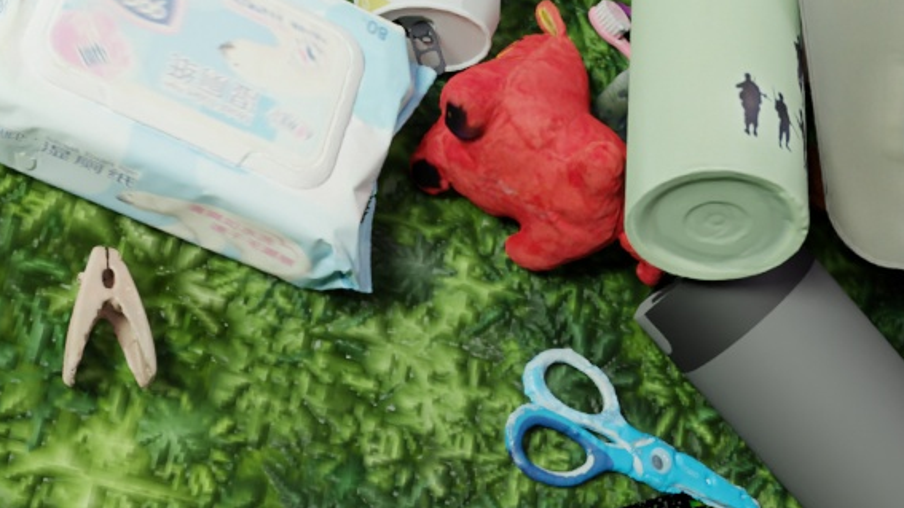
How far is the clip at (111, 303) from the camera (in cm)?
57.5
